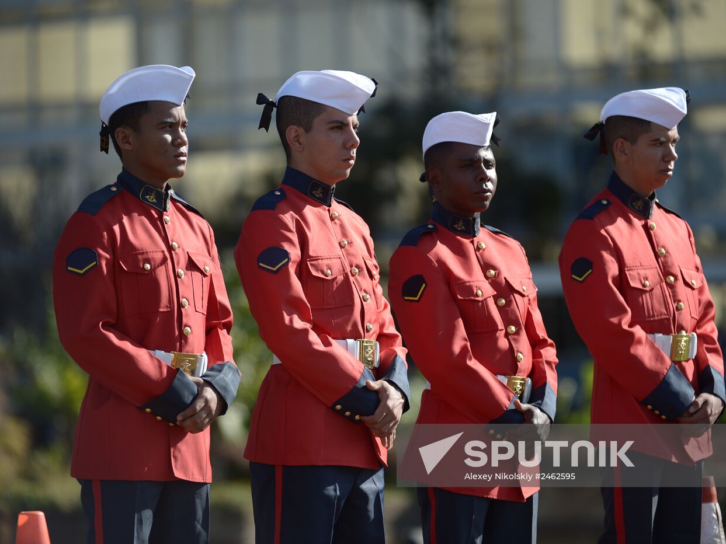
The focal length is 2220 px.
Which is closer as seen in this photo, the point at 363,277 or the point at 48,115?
the point at 363,277

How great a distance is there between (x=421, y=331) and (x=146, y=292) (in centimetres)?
128

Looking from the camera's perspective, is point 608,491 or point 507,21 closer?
point 608,491

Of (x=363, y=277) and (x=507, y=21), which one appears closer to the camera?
(x=363, y=277)

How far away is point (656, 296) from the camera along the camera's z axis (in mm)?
9076

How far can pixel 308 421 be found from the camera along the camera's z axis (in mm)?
7809

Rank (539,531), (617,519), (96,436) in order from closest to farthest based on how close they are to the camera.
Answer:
(96,436) < (617,519) < (539,531)

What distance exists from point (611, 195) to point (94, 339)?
310cm

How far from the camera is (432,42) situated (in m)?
39.0

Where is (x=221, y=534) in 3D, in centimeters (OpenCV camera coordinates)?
(-108, 200, 1686)

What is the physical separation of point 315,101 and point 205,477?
5.11ft

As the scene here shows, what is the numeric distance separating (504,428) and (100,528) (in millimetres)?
1739

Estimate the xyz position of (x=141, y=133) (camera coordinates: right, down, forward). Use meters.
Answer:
(-0.79, -0.49, 7.88)

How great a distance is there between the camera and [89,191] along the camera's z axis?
123 ft

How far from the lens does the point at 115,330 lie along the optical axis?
7369 millimetres

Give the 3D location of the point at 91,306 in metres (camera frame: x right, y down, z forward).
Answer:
(-0.90, 0.11, 7.33)

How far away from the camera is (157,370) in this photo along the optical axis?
7.27m

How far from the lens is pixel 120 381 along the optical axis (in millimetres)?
7252

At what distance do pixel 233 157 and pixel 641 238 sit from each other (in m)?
34.0

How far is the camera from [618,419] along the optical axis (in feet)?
29.4

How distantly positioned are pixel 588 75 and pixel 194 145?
8.24m

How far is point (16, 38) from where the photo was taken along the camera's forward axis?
45.4 m

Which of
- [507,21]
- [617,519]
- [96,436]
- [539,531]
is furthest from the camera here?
[507,21]
